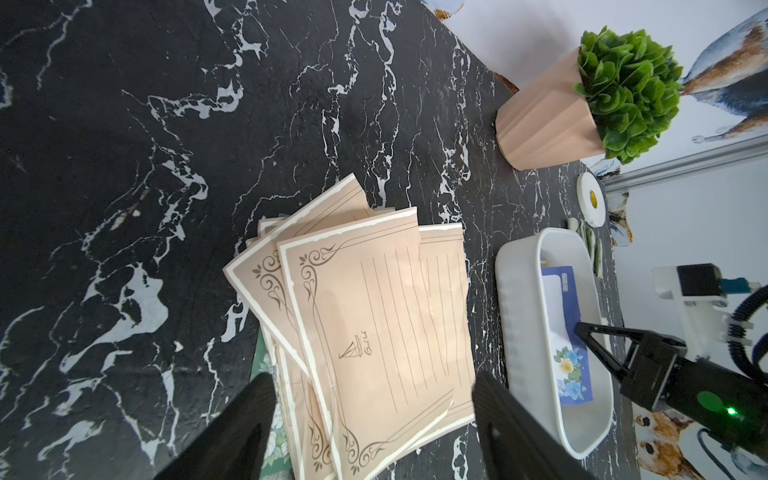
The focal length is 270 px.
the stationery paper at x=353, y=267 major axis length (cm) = 18.6
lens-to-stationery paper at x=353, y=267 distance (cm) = 21.4
